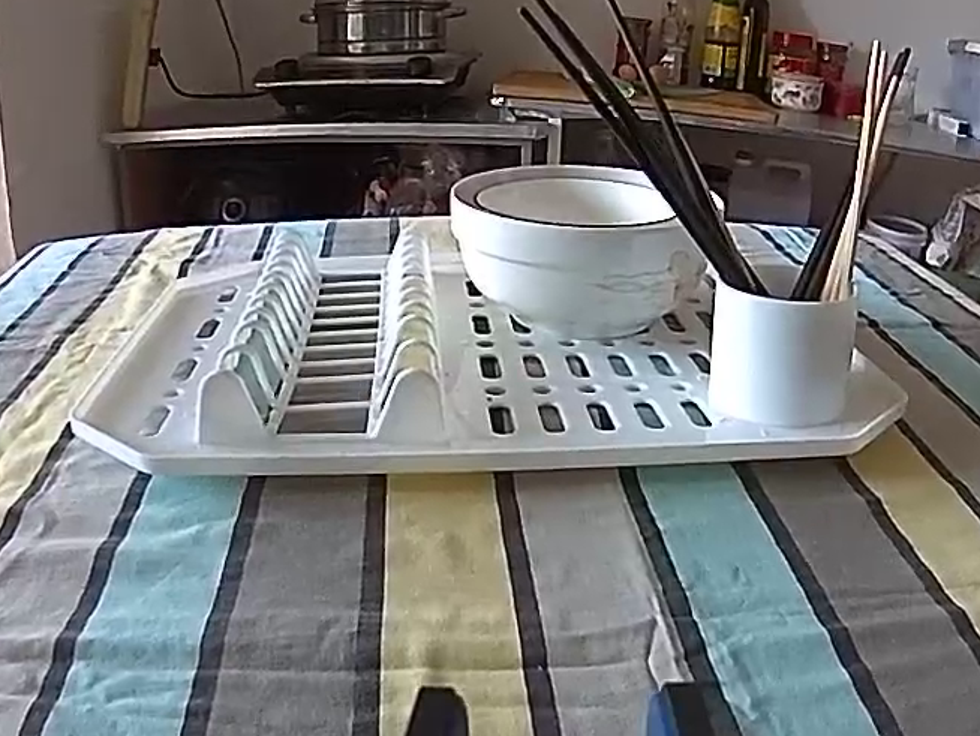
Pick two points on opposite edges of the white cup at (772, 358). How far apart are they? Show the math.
Real size ≈ 6.4 cm
Endpoints: (713, 352), (850, 368)
Size in pixels = √((850 − 713)² + (368 − 352)²) = 138 px
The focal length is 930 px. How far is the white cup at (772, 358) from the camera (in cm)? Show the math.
Depth = focal length × real size / size in pixels = 930 × 6.4 / 138 = 43.1 cm
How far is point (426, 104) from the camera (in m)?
1.386
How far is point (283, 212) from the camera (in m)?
1.527
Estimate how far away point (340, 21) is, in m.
1.398
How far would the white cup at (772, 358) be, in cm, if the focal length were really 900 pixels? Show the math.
Depth = focal length × real size / size in pixels = 900 × 6.4 / 138 = 41.7 cm
